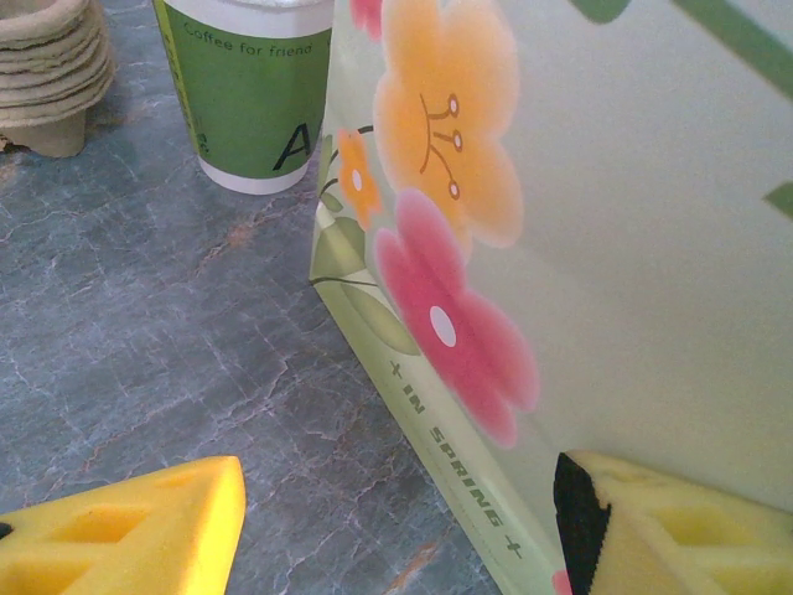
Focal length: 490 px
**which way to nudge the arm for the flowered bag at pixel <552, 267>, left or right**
Right

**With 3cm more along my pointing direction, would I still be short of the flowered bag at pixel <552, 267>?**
No

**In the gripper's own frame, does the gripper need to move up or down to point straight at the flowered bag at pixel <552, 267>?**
Up

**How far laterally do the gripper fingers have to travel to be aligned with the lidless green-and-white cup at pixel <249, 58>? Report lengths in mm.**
Left 57mm

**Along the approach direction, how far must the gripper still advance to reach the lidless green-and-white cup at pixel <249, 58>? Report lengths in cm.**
13.6cm

